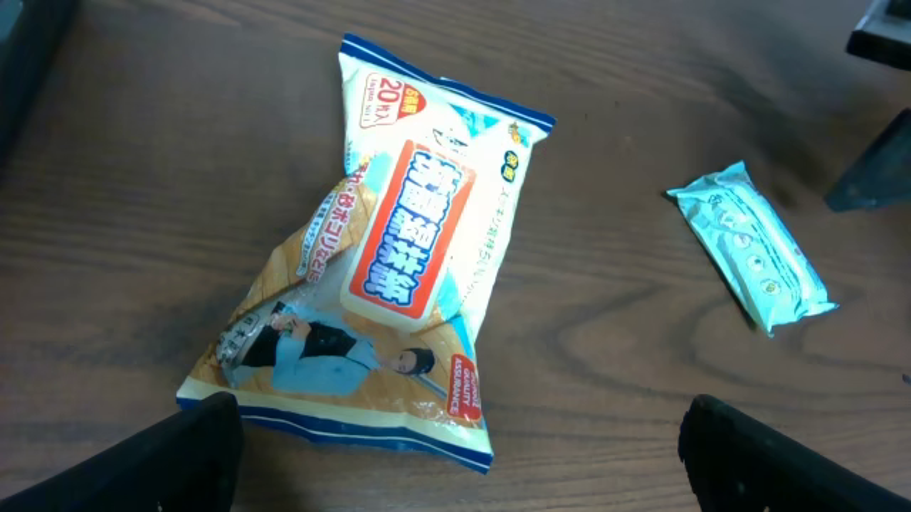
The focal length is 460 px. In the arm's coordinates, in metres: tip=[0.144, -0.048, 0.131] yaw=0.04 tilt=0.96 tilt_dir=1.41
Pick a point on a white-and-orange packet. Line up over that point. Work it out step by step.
White-and-orange packet: at (426, 214)
Going straight down, the gripper lands at: (369, 461)
Gap right in the picture ~ 0.013 m
Gap up in the picture ~ 0.113 m
Picture right, in the arm's axes = (cos(yaw), sin(yaw)) = (cos(0.04), sin(0.04)) = (0.999, 0.040)
Picture up, in the arm's axes = (-sin(yaw), cos(yaw)) = (-0.040, 0.999)
Move = gap right * picture right + gap up * picture up = 0.013 * (0.999, 0.040) + 0.113 * (-0.040, 0.999) = (0.008, 0.113) m
Target = tip + move = (0.144, -0.048) + (0.008, 0.113) = (0.152, 0.065) m
Distance to move = sqrt(0.008**2 + 0.113**2) = 0.113 m
Lined up before the move (within 0.02 m)? 0.113 >= 0.02, so no
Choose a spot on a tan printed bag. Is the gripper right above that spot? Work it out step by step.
Tan printed bag: at (328, 354)
Going straight down, the gripper lands at: (369, 461)
Gap right in the picture ~ -0.025 m
Gap up in the picture ~ 0.041 m
Picture right, in the arm's axes = (cos(yaw), sin(yaw)) = (cos(0.04), sin(0.04)) = (0.999, 0.040)
Picture up, in the arm's axes = (-sin(yaw), cos(yaw)) = (-0.040, 0.999)
Move = gap right * picture right + gap up * picture up = -0.025 * (0.999, 0.040) + 0.041 * (-0.040, 0.999) = (-0.027, 0.040) m
Target = tip + move = (0.144, -0.048) + (-0.027, 0.040) = (0.117, -0.008) m
Distance to move = sqrt((-0.027)**2 + 0.040**2) = 0.048 m
Lined up (within 0.02 m)? 0.048 >= 0.02, so no
